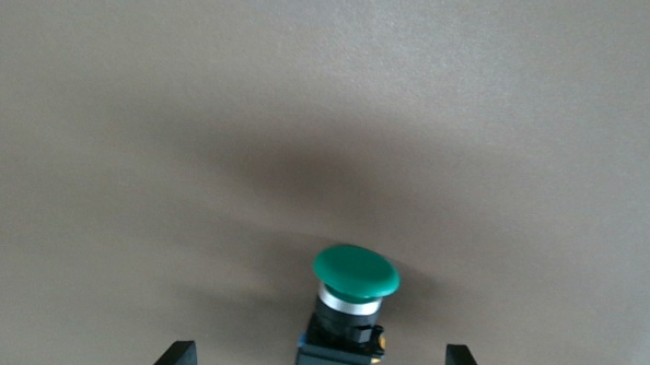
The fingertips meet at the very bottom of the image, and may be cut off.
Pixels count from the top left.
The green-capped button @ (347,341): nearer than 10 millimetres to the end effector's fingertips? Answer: No.
